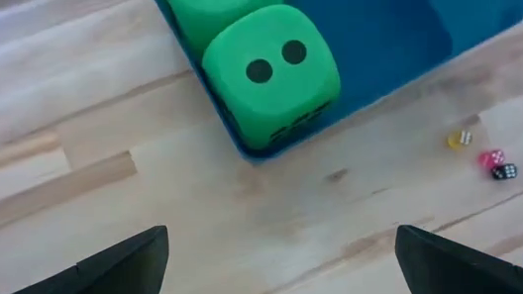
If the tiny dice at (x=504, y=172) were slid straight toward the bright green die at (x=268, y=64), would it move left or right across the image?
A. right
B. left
B
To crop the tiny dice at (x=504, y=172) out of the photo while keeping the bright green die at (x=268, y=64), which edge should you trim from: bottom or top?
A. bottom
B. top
A
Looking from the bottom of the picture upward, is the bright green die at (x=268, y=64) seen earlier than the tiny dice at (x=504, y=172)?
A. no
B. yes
A
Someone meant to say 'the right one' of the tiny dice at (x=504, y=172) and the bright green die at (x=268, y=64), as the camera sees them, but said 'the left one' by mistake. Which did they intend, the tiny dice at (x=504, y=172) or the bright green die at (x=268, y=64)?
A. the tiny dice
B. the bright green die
A
